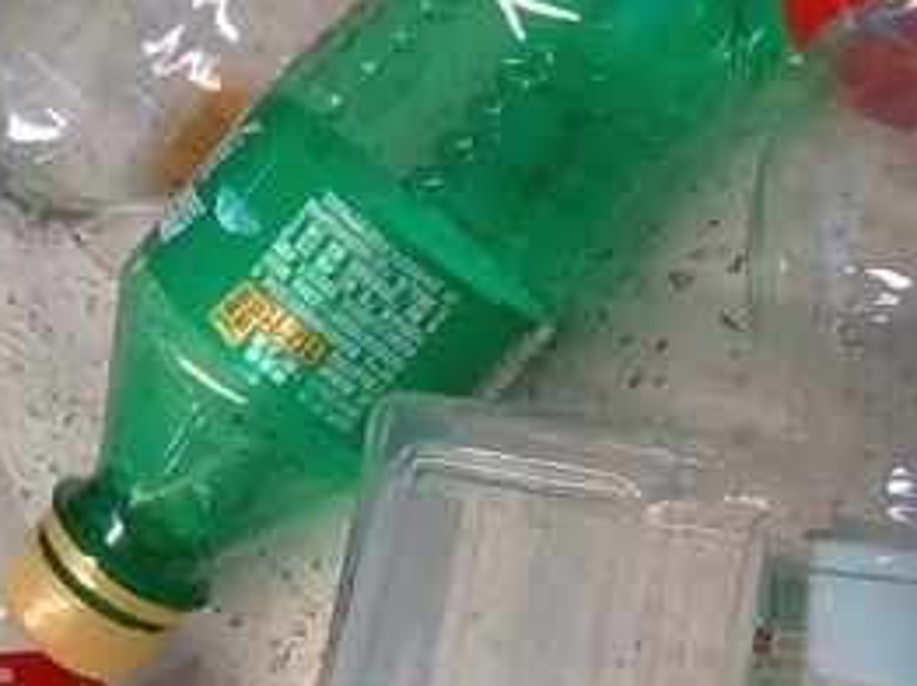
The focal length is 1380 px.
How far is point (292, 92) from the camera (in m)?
0.210
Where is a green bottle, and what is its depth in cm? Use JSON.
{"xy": [453, 162], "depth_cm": 20.0}
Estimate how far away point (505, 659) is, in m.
0.170
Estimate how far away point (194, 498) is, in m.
0.217
